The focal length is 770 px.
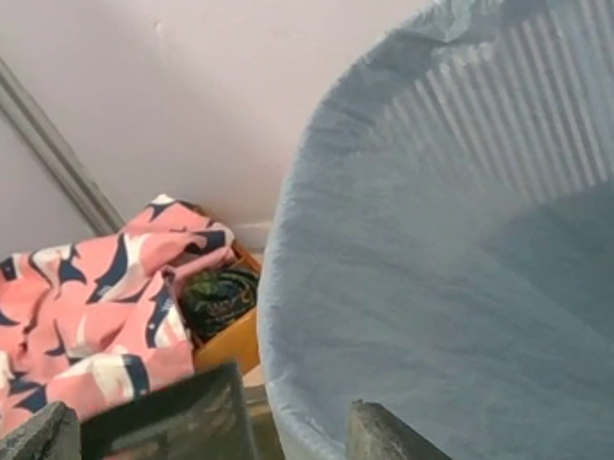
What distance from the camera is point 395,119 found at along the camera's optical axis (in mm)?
308

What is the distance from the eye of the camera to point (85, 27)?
0.783 meters

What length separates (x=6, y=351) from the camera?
766 millimetres

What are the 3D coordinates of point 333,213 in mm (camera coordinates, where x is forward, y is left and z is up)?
(301, -9, 6)

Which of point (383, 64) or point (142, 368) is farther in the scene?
point (142, 368)

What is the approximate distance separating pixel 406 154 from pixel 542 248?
0.072m

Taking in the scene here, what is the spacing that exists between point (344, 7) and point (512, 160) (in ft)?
1.137

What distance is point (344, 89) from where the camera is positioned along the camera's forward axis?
12.17 inches

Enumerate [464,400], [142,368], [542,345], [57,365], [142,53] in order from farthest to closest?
1. [142,53]
2. [57,365]
3. [142,368]
4. [542,345]
5. [464,400]

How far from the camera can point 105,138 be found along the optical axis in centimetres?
89.1

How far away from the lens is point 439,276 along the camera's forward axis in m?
0.320

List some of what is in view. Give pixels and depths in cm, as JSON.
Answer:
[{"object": "scoop", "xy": [168, 457], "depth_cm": 38.7}, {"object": "blue-lined bin", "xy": [584, 289], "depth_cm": 34.1}]

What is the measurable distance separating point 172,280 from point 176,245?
0.056 meters

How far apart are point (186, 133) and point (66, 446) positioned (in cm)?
71.1

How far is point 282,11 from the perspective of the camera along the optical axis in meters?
0.661

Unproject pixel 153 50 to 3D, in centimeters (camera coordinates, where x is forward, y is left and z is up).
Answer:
(76.0, 15.3, 17.5)

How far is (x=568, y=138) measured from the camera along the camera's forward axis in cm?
32.3

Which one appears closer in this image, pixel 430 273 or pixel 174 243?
pixel 430 273
